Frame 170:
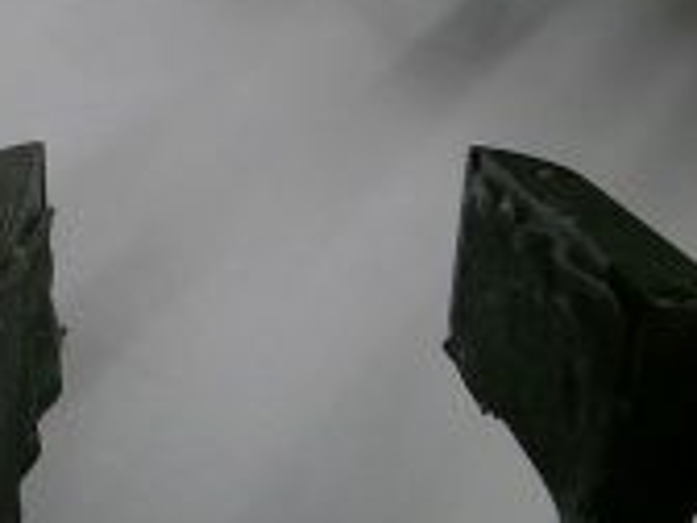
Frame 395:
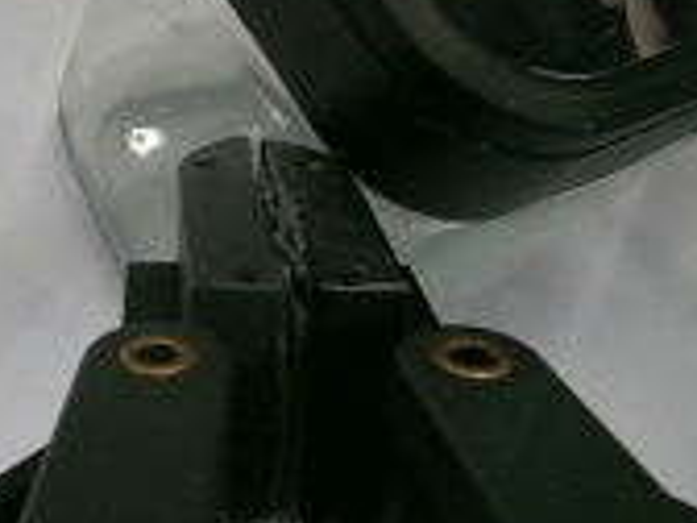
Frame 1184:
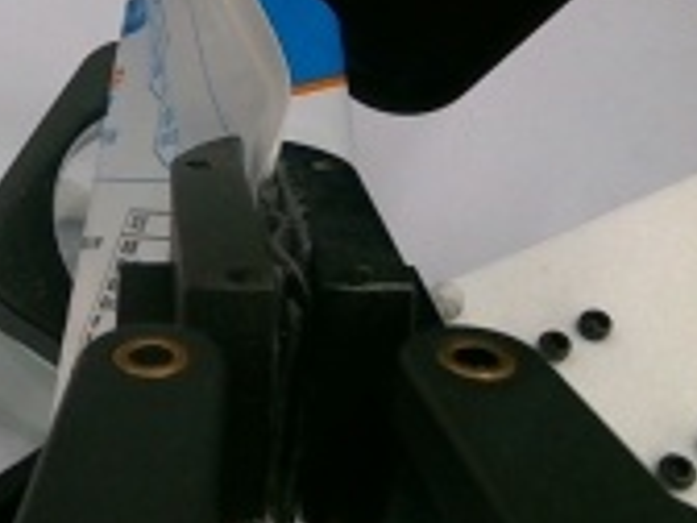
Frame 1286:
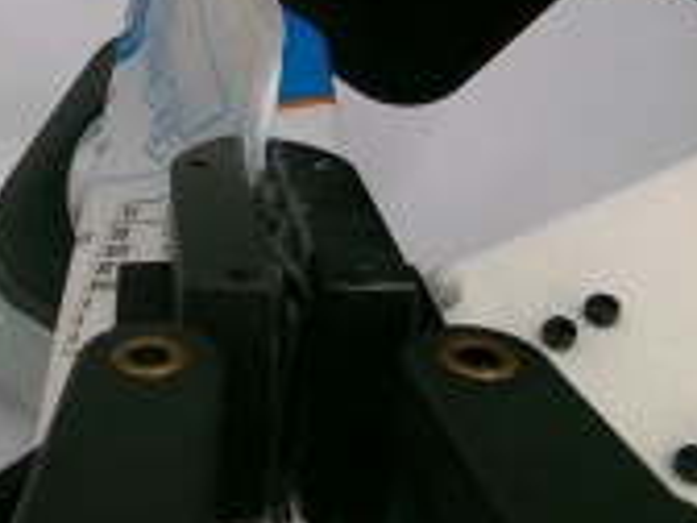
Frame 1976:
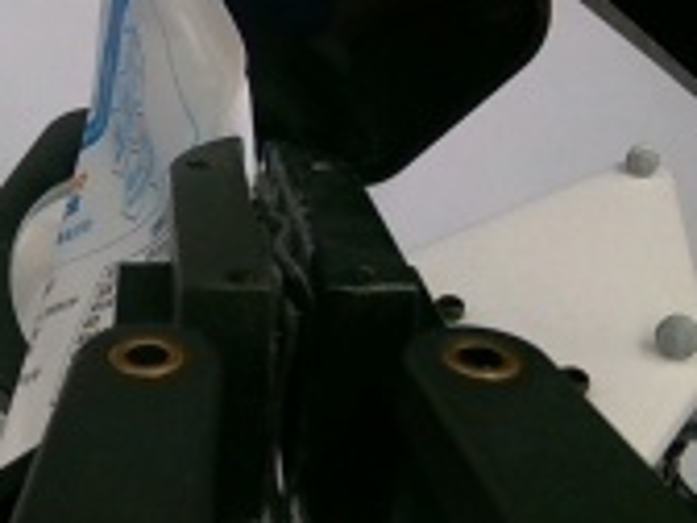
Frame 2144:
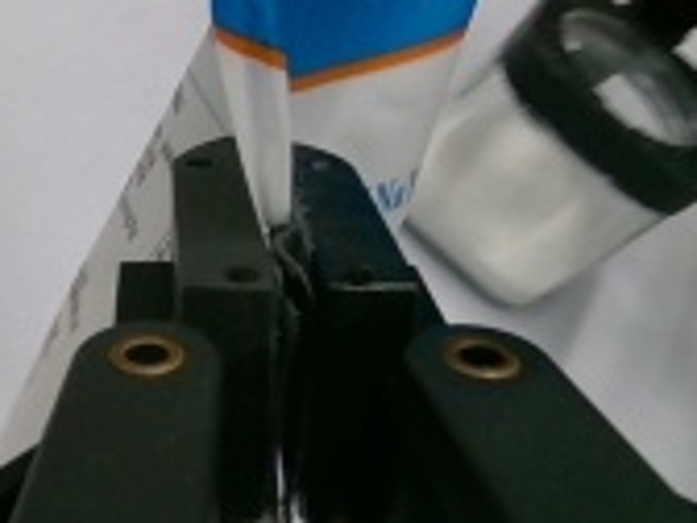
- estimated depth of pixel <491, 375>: 7.6 centimeters.
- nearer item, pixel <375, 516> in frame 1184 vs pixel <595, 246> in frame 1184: Pixel <375, 516> in frame 1184.
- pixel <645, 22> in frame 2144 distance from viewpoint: 33.2 centimeters.
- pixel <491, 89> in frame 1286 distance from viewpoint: 38.1 centimeters.
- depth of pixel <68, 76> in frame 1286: 28.1 centimeters.
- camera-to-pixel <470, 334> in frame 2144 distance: 8.2 centimeters.
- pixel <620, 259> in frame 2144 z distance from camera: 39.9 centimeters.
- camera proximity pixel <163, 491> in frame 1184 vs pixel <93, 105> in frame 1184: Pixel <163, 491> in frame 1184.
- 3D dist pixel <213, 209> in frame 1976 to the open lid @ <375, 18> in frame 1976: 10.8 centimeters.
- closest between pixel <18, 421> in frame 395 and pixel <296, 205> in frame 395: Pixel <296, 205> in frame 395.
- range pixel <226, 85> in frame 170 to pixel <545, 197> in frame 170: 8.8 centimeters.
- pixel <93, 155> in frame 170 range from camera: 14.8 centimeters.
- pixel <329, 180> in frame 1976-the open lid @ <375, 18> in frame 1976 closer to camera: Pixel <329, 180> in frame 1976.
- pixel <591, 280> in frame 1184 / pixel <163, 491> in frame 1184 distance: 9.8 centimeters.
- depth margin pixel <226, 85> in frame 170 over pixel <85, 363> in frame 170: 3.1 centimeters.
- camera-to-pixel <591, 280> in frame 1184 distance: 14.3 centimeters.
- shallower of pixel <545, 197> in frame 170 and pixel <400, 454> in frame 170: Pixel <545, 197> in frame 170.
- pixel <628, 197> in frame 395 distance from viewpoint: 22.4 centimeters.
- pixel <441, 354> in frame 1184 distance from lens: 7.8 centimeters.
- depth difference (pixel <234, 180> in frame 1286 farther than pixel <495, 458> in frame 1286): 3.7 centimeters.
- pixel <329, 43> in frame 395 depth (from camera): 9.2 centimeters.
